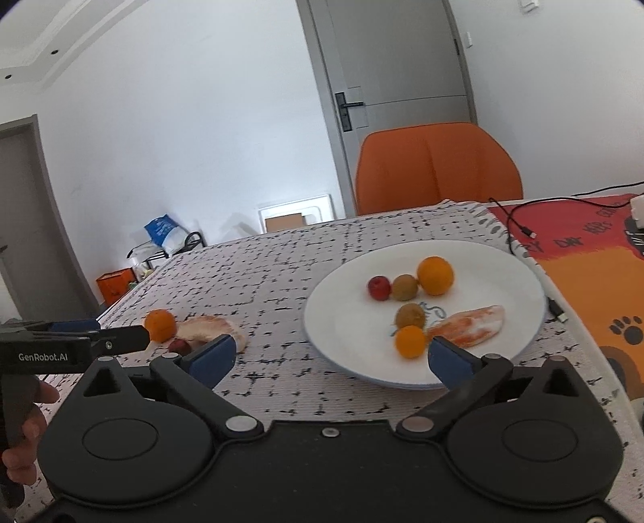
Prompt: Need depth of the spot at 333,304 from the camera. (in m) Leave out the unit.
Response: 0.281

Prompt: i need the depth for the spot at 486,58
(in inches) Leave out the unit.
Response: 41.9

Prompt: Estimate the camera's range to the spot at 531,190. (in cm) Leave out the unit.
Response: 108.2

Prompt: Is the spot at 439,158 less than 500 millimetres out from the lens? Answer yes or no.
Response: no

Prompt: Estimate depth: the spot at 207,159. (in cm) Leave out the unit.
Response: 174.9

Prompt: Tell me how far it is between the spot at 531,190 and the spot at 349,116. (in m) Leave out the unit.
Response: 1.045

